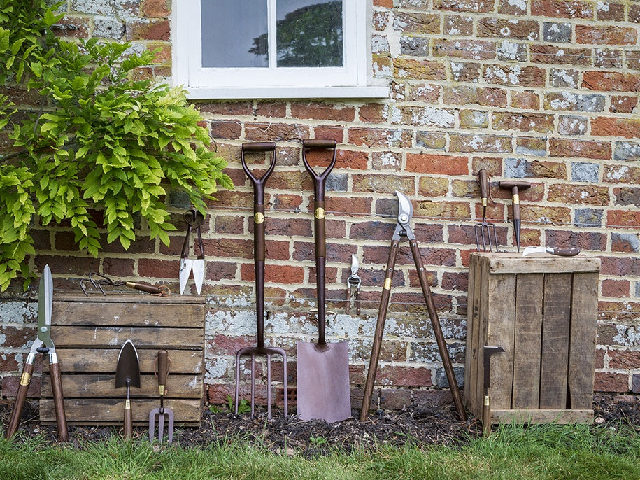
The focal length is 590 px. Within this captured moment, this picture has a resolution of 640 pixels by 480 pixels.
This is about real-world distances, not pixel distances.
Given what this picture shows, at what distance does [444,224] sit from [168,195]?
4.44 feet

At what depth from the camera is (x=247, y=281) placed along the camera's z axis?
2.87 meters

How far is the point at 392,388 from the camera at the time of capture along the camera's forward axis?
9.58ft

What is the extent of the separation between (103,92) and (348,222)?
4.13ft

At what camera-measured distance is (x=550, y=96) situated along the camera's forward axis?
294cm

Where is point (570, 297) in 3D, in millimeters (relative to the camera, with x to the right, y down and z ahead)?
(1094, 249, 2605)

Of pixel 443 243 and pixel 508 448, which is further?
pixel 443 243

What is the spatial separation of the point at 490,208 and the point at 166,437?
6.08 ft

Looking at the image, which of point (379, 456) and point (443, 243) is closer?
point (379, 456)

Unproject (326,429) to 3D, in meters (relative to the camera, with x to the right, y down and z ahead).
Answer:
(0.03, 0.83, 2.58)

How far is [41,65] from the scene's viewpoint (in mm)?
2443

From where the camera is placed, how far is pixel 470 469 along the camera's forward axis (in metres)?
2.15

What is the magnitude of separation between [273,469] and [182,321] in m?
0.76

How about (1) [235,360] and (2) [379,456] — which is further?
(1) [235,360]

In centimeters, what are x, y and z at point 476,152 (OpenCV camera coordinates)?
(77, -43, 293)

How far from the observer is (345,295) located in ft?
9.53

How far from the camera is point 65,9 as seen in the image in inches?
109

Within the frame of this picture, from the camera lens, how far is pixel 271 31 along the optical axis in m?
2.96

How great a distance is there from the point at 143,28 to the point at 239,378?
174 centimetres

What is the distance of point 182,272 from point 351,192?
2.95 feet

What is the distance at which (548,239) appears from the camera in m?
2.97
